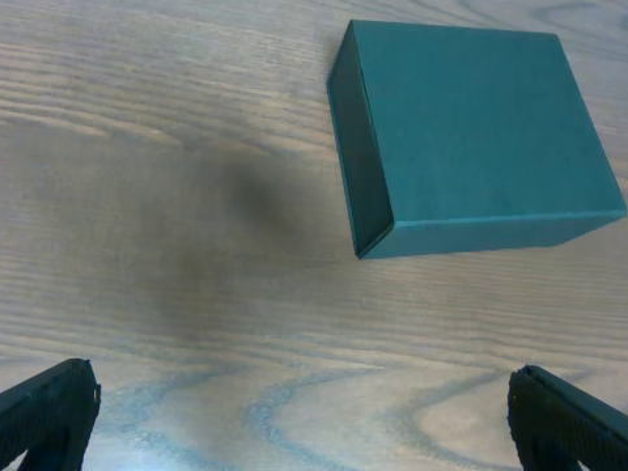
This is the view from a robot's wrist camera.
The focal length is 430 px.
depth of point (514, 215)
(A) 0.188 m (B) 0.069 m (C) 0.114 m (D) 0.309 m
D
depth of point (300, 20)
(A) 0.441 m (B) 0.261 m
A
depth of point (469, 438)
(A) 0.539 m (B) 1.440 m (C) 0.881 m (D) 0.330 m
D
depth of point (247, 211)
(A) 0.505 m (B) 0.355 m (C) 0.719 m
B
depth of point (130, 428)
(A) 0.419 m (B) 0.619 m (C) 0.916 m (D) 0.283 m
D
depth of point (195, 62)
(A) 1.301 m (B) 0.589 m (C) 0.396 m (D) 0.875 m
C
